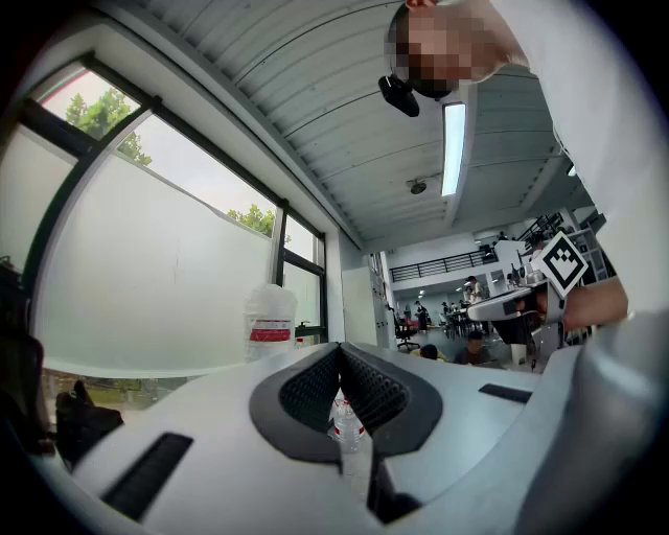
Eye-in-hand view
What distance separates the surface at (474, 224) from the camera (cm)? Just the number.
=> 239.8
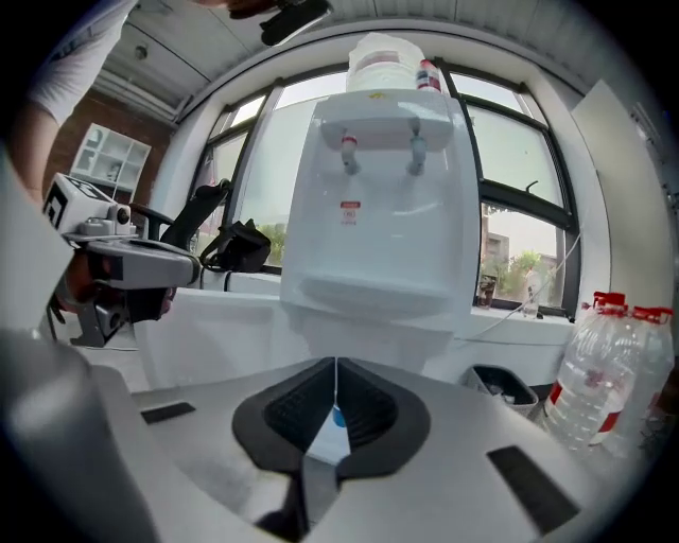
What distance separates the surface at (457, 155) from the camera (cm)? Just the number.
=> 18.5
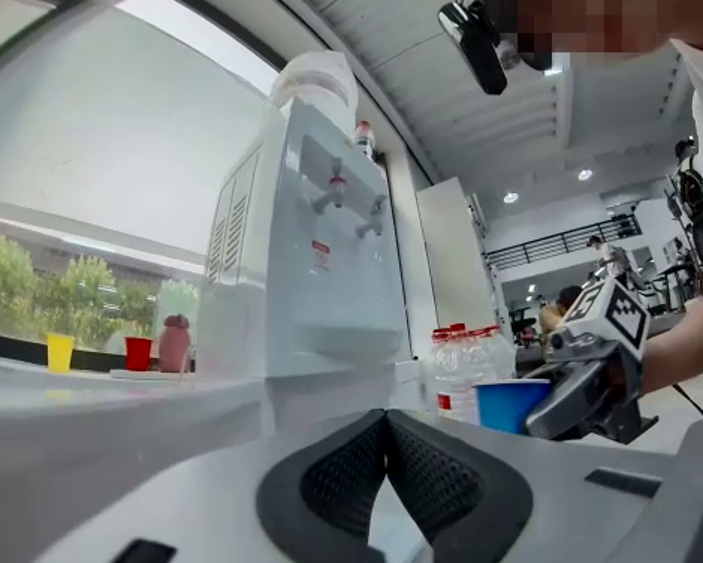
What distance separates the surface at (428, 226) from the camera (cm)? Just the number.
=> 178.4
